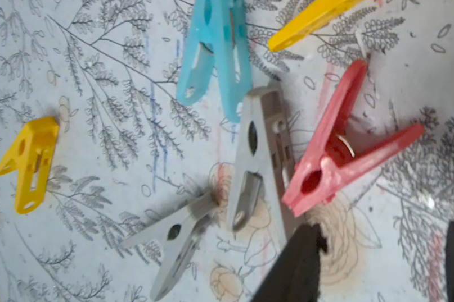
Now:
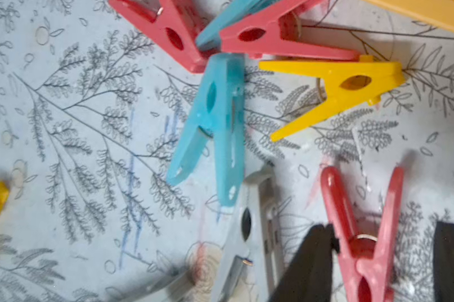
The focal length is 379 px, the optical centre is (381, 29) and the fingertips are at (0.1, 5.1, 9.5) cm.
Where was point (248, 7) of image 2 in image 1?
out of view
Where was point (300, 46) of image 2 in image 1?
out of view
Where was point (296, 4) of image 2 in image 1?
out of view
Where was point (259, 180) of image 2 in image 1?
[262, 93]
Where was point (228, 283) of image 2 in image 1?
[244, 200]
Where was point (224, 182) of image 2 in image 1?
[228, 96]
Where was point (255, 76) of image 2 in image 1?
out of view
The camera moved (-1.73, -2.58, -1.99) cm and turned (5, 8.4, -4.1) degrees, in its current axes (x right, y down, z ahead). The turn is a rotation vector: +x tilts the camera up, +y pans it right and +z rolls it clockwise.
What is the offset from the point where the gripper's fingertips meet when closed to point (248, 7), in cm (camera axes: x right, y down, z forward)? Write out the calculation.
In image 1: out of view, so can't triangulate
Depth ≈ 15.0 cm
Right of the camera = (x - centre x) × depth / focal length = (248 - 381) × 15.0 / 379 = -5.3 cm
Down from the camera = (y - centre y) × depth / focal length = (7 - 29) × 15.0 / 379 = -0.9 cm
From the fingertips = (right, down, depth) - fingertips = (-5.3, -0.9, 15.0) - (0.1, 5.1, 9.5) = (-5.4, -6.0, 5.5) cm
Between the fingers? no
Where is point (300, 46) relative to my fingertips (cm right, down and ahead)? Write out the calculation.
In image 1: out of view, so can't triangulate
Depth ≈ 14.2 cm
Right of the camera = (x - centre x) × depth / focal length = (300 - 381) × 14.2 / 379 = -3.0 cm
Down from the camera = (y - centre y) × depth / focal length = (46 - 29) × 14.2 / 379 = 0.6 cm
From the fingertips = (right, down, depth) - fingertips = (-3.0, 0.6, 14.2) - (0.1, 5.1, 9.5) = (-3.1, -4.5, 4.7) cm
Between the fingers? no
